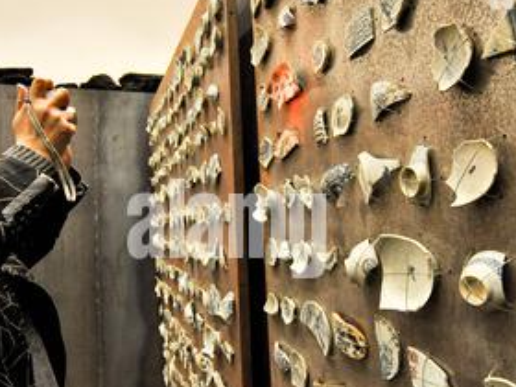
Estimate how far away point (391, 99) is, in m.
0.678
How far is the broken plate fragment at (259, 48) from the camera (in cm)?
113.0
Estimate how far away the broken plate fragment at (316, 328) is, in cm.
92.9
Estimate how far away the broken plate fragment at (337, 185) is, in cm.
82.4
